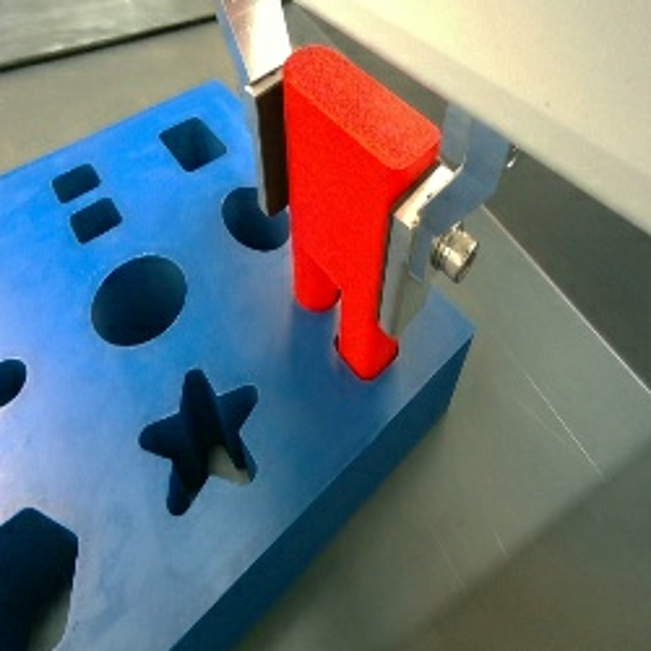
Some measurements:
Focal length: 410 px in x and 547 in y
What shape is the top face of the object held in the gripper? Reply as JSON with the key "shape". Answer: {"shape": "rounded rectangle"}
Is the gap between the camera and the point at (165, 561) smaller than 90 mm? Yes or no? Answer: no
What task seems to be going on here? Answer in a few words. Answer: Fitting a peg into matching holes
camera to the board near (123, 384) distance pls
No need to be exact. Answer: Depth: 163 mm.
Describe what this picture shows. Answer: A metal gripper holds a red piece with two prongs at a blue block that has holes of various shapes cut into it.
